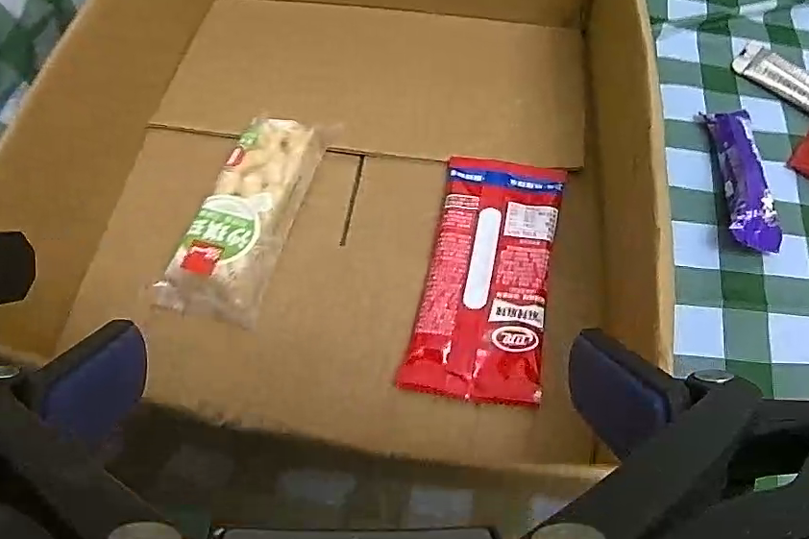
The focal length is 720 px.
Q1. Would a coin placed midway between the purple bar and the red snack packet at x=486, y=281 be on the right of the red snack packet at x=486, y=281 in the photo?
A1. Yes.

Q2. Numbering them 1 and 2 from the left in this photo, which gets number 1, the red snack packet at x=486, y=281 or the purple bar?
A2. The red snack packet.

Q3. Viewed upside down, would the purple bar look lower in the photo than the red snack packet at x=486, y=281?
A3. Yes.

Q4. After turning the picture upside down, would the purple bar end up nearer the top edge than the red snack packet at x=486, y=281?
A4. No.

